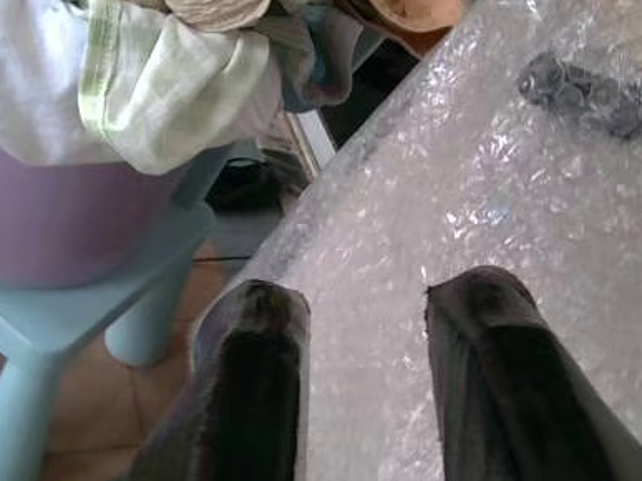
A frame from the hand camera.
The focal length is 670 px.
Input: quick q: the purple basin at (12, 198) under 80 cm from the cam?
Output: yes
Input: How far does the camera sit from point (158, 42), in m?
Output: The camera is 0.350 m from point (158, 42).
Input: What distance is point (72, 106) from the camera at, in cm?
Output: Roughly 36.3 cm.
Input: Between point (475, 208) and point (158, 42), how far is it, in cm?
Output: They're about 19.9 cm apart.
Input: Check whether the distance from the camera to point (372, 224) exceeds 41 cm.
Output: no
